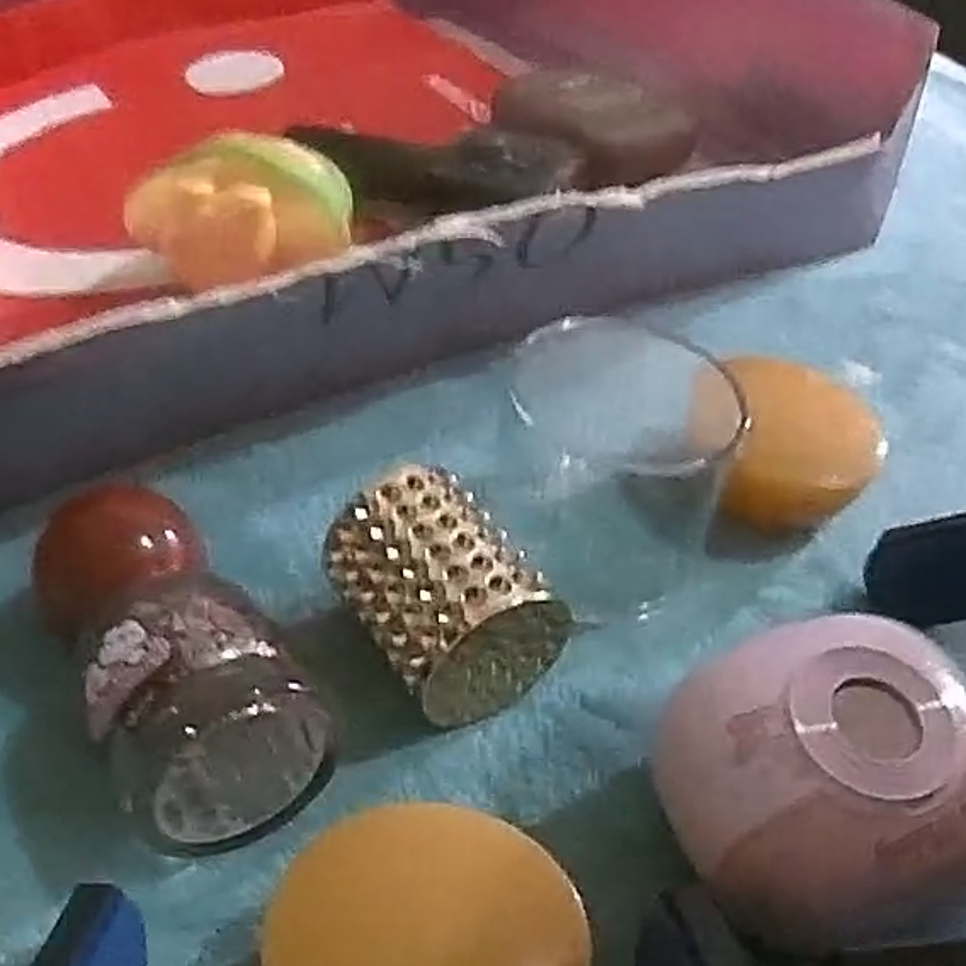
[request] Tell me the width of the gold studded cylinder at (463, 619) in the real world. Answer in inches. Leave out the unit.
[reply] 0.9
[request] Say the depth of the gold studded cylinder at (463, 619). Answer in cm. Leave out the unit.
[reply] 13.7
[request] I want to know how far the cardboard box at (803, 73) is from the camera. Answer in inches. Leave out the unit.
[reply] 9.9
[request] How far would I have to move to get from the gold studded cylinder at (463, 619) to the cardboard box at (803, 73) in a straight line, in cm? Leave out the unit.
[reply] 22.4
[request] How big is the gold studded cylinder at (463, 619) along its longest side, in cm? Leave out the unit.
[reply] 3.7
